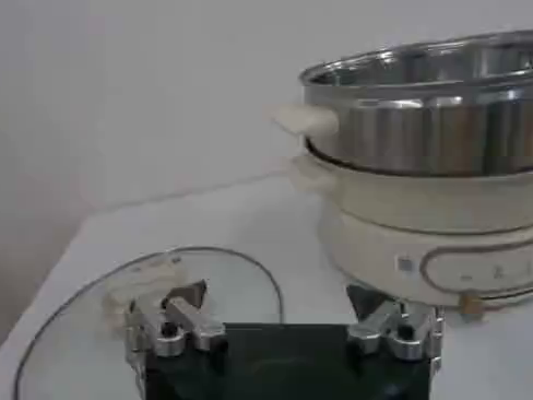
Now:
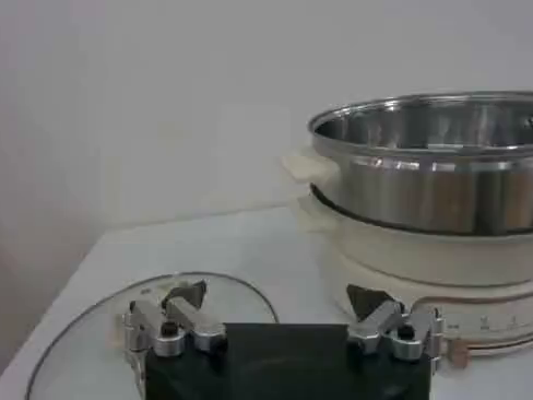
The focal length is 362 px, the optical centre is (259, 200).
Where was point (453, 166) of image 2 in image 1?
[459, 99]
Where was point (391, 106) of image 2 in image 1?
[386, 58]
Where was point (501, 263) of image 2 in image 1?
[514, 205]
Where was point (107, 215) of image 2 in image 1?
[95, 199]
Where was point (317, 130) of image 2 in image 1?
[309, 81]
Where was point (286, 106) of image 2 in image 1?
[274, 71]
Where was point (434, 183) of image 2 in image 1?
[438, 119]
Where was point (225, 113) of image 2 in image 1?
[210, 82]
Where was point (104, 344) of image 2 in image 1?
[98, 325]
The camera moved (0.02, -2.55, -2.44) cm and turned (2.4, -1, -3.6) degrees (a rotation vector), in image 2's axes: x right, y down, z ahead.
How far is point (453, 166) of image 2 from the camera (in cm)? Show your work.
Match in image 1: (459, 99)
Lens distortion: small
With the camera's turn undone = (459, 99) rotated by (-2.4, 1, 3.6) degrees = (471, 127)
Parallax in y = 127 − 166 = -39 px
Pixels from centre = 127 − 200 = -73 px
Depth = (focal length × move down − pixels from centre × move ahead) ÷ parallax = (362 × (-2.55) − (-73) × (-2.44)) ÷ (-39) = (-923.1 − 178.12) ÷ (-39) = -1101.22 ÷ (-39) = 28.2 cm
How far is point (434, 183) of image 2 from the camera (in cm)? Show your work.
Match in image 1: (438, 119)
Lens distortion: small
With the camera's turn undone = (438, 119) rotated by (-2.4, 1, 3.6) degrees = (449, 146)
Parallax in y = 146 − 183 = -37 px
Pixels from centre = 146 − 200 = -54 px
Depth = (focal length × move down − pixels from centre × move ahead) ÷ parallax = (362 × (-2.55) − (-54) × (-2.44)) ÷ (-37) = (-923.1 − 131.76) ÷ (-37) = -1054.86 ÷ (-37) = 28.5 cm
